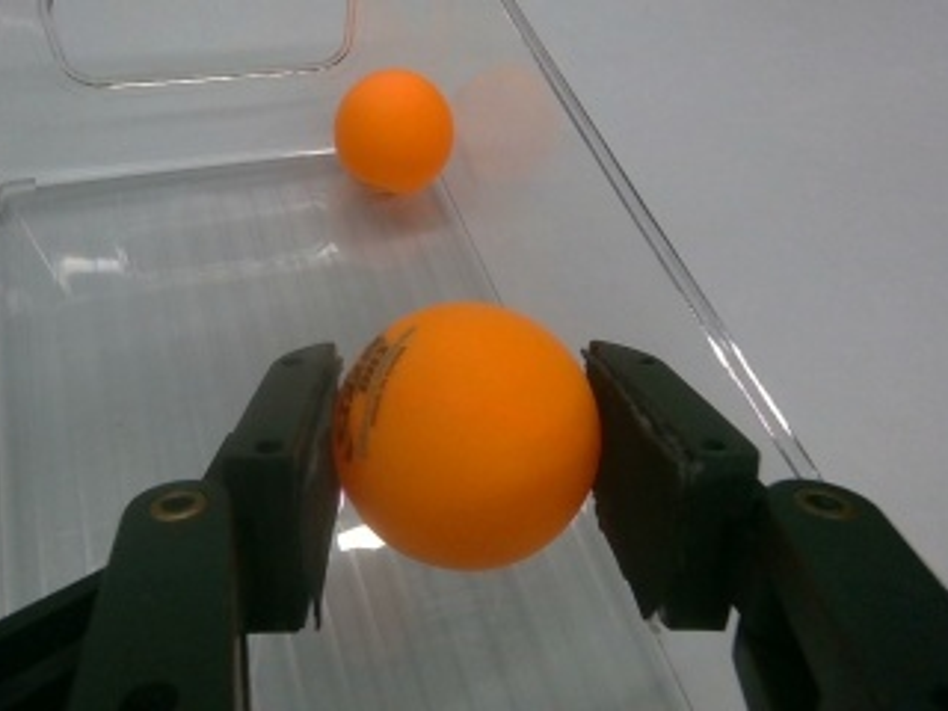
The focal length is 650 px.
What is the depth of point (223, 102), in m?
0.24
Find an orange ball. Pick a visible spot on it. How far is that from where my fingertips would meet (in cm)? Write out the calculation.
Where the fingertips would meet: at (454, 398), depth: about 11.4 cm
Orange ball: at (463, 436), depth: about 7.1 cm
Forward = object depth - fingertip depth = 7.1 - 11.4 = -4.3 cm
Right of the fingertips: about -0.3 cm
Down from the fingertips: about 0.1 cm
Distance = sqrt(forward^2 + right^2 + down^2) = sqrt((-4.3)^2 + (-0.3)^2 + 0.1^2) = 4.3 cm
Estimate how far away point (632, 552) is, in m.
0.08
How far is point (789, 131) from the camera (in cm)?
29.4
